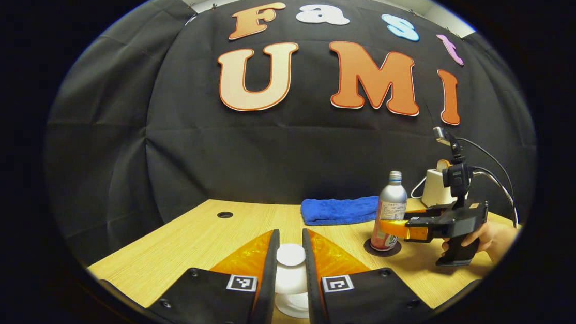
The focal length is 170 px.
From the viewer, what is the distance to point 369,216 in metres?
0.457

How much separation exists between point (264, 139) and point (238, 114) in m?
0.145

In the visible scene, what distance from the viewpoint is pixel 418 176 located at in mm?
514

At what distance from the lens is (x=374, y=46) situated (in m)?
0.429

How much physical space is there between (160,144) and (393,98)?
3.027 ft

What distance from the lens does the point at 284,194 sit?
61.8 cm

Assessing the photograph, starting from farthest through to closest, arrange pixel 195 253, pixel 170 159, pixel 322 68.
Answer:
pixel 170 159 → pixel 322 68 → pixel 195 253

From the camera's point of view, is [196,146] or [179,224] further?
[196,146]

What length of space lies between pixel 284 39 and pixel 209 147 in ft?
1.874

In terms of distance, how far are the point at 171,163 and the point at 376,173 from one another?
805mm

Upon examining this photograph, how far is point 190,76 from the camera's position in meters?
0.507

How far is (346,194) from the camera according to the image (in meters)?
0.584

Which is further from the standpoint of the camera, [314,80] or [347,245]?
[314,80]

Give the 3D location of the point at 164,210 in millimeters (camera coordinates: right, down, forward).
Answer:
(-564, 251, 573)

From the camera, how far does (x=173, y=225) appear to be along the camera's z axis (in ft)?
1.238

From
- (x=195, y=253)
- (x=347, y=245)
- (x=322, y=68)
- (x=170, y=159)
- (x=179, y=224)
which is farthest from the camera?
(x=170, y=159)

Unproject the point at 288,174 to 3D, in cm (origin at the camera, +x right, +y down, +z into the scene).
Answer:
(0.3, 5.2, 59.5)

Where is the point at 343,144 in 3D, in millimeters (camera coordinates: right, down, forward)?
(190, -67, 540)

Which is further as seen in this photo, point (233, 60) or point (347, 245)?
point (233, 60)

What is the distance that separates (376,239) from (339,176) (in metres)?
0.314

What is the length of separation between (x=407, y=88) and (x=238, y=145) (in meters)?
0.691

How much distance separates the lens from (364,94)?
0.480 meters

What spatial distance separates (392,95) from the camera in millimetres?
462
